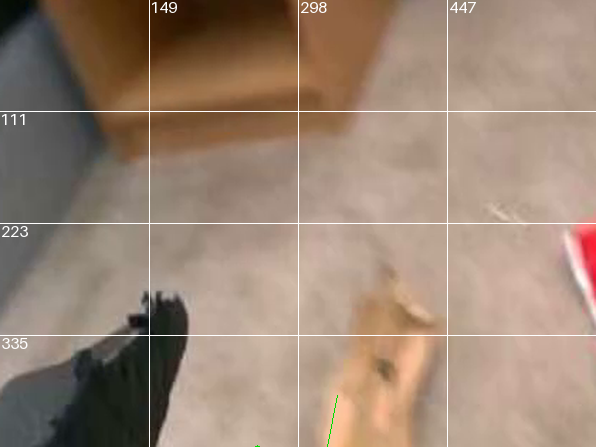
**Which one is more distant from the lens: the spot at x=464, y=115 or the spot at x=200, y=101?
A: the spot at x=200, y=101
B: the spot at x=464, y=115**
A

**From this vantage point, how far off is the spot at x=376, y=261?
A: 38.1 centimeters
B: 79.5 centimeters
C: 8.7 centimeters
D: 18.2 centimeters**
B

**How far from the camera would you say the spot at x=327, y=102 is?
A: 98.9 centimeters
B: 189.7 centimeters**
A

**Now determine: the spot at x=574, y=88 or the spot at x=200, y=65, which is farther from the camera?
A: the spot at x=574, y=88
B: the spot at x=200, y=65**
B

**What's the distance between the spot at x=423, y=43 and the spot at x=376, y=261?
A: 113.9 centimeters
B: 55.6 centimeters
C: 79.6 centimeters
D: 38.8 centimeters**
D

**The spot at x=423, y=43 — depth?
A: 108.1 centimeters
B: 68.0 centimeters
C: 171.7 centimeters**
A

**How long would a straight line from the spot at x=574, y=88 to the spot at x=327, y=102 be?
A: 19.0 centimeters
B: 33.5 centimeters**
B

